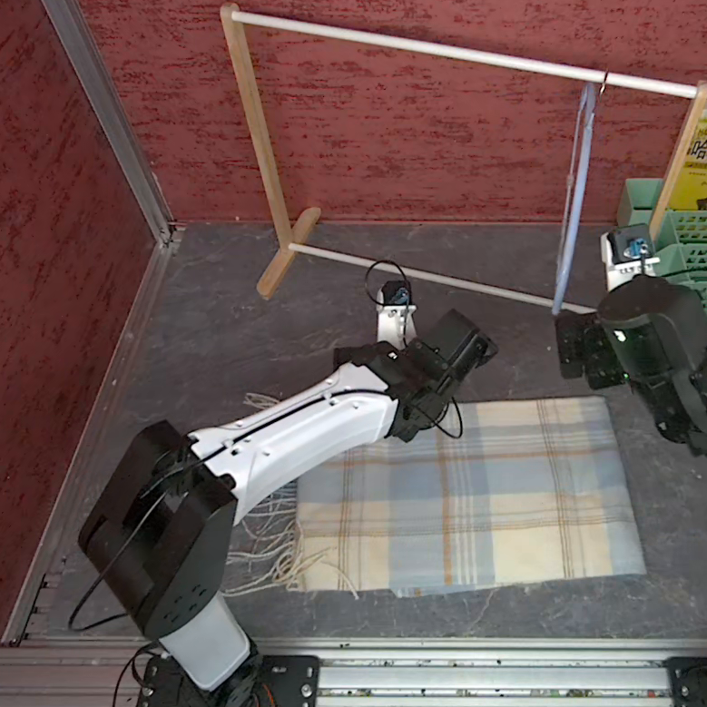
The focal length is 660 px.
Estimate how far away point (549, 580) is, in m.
0.833
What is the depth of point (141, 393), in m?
1.027
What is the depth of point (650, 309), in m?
0.461
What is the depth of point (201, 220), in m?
1.260
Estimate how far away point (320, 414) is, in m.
0.544
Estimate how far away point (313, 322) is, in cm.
109.8
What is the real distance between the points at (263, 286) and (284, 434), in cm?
65.7
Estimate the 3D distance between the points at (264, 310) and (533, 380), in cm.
46.2
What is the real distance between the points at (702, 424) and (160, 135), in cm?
100.5
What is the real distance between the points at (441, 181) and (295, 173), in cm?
26.3
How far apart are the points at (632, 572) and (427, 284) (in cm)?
54.6
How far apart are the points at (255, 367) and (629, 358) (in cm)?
71.1
